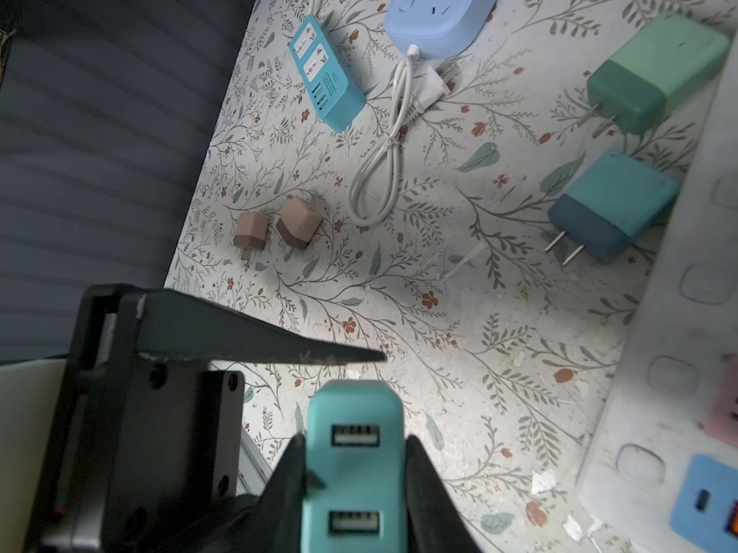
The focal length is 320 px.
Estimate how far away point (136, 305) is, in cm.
10.2
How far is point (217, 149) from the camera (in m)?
0.589
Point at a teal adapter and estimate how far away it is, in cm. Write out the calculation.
Location: (352, 506)
Opposite edges: (306, 470), (404, 470)
Size in pixels = 404 − 306 = 98 px
Real size ≈ 2.4 cm
Distance from the camera = focal length × real size ÷ size in pixels = 320 × 2.4 ÷ 98 = 7.8 cm
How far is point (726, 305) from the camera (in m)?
0.137
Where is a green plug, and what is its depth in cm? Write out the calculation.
Location: (670, 59)
Opposite edges: (623, 46), (676, 107)
Size in pixels = √((676 − 623)² + (107 − 46)²) = 81 px
Real size ≈ 4.4 cm
Distance from the camera = focal length × real size ÷ size in pixels = 320 × 4.4 ÷ 81 = 17.4 cm
